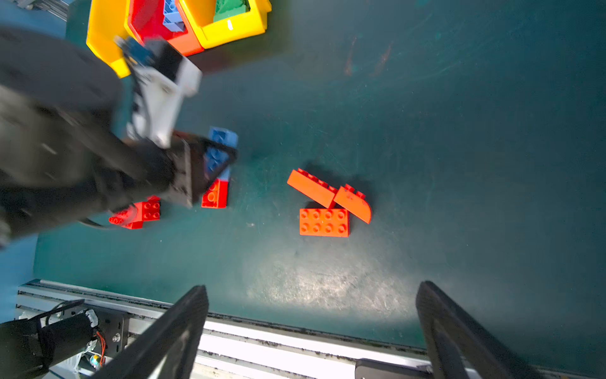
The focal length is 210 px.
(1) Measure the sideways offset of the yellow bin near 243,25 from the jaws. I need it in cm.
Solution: My estimate is 8.8 centimetres left.
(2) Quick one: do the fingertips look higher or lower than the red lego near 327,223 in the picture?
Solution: The fingertips are lower in the picture.
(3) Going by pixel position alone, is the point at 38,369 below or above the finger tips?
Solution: In the photo, the point at 38,369 is below the finger tips.
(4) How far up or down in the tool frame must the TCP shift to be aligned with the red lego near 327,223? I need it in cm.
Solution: Go 8.1 centimetres down.
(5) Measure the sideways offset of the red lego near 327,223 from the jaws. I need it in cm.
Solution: My estimate is 3.3 centimetres right.
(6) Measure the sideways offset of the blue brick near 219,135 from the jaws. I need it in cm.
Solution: My estimate is 11.3 centimetres left.
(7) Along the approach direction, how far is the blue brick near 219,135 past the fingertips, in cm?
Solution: 23.1 centimetres ahead.
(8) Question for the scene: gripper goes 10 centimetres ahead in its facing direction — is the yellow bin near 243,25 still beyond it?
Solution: yes
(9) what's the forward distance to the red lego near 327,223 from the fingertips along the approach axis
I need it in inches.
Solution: 6.0 inches forward.
